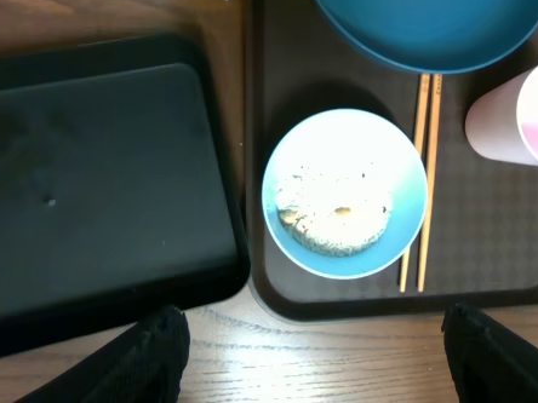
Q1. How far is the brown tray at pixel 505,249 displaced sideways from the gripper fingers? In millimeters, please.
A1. right 175 millimeters

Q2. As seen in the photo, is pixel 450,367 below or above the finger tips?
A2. below

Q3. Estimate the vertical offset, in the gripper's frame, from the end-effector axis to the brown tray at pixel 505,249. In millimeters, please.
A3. down 136 millimeters

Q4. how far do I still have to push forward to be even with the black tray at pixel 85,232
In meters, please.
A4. 0.177 meters

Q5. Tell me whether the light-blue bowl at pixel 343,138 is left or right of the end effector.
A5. right

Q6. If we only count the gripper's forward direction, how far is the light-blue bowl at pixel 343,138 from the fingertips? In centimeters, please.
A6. 21.4 centimeters

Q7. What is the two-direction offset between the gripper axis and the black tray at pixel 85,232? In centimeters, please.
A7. left 17.1 centimeters, down 8.9 centimeters

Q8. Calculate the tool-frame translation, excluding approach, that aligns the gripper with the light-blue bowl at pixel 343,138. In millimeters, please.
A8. right 23 millimeters, down 27 millimeters

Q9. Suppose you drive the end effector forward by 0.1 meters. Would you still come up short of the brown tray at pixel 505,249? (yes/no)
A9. yes

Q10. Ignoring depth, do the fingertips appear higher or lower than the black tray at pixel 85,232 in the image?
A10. lower

